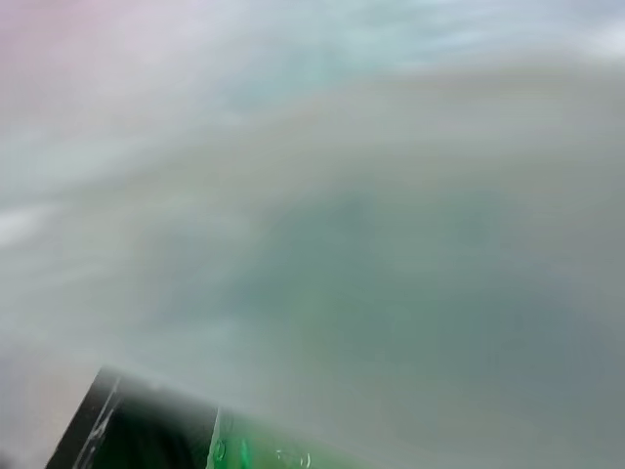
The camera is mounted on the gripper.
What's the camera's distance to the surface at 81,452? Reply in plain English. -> Roughly 67 millimetres from the viewpoint.
